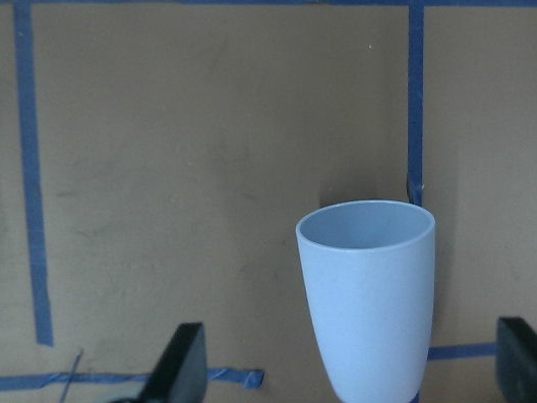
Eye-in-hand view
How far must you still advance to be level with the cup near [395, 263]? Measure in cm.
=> 7.8 cm
